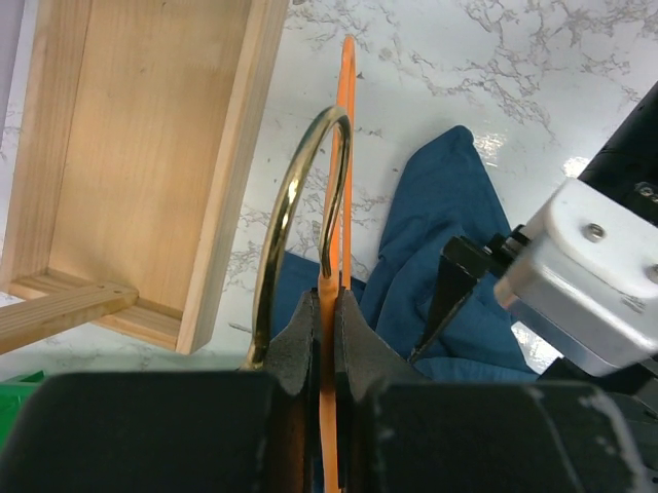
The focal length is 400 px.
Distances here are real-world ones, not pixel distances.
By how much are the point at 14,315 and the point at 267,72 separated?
0.321 m

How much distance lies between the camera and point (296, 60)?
42.0 cm

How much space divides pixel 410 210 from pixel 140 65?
0.336m

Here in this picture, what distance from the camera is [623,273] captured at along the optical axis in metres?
0.108

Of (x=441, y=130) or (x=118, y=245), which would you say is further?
(x=118, y=245)

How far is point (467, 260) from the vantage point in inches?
7.27

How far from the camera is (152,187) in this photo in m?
0.454

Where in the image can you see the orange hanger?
(346, 103)

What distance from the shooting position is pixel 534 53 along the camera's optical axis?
1.261ft

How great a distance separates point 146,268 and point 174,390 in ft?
1.566

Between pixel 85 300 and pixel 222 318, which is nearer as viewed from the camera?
pixel 85 300

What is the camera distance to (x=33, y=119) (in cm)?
42.0

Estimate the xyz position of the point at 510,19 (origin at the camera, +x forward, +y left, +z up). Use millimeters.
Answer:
(384, -169, 221)

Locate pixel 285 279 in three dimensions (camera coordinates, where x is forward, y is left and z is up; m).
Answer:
(0.440, 0.054, -0.035)

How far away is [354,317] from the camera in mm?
115

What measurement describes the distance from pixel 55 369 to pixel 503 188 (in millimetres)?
574

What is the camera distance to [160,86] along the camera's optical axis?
1.446 feet

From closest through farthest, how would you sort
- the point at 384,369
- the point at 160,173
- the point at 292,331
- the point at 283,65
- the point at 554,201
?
the point at 384,369 → the point at 292,331 → the point at 554,201 → the point at 283,65 → the point at 160,173
